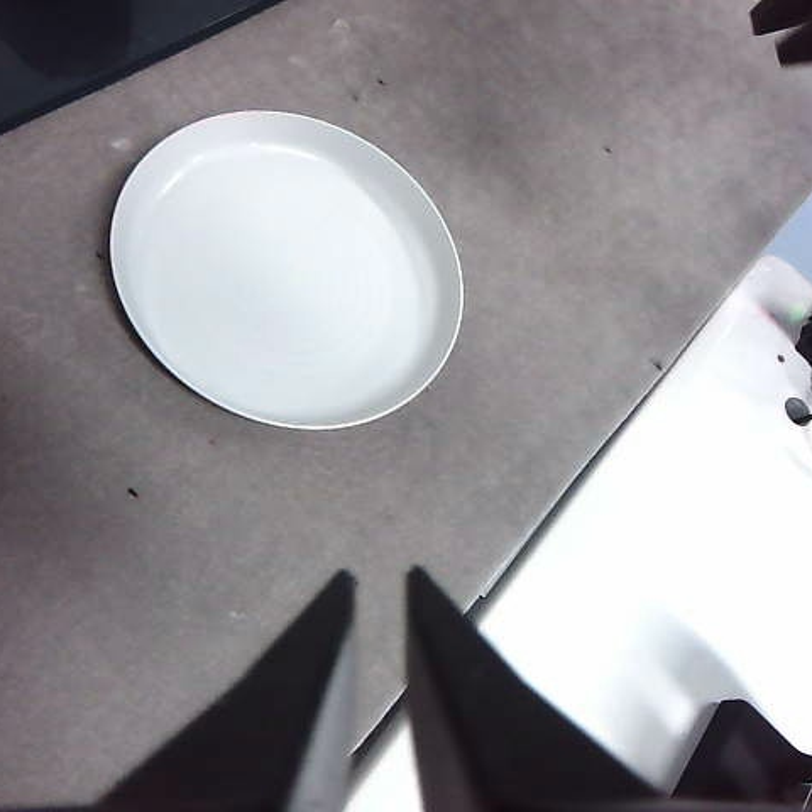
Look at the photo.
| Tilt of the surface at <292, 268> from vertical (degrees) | 89 |
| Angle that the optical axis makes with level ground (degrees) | 60 |
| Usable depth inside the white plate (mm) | 13 |
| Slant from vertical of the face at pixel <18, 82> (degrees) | 89 |
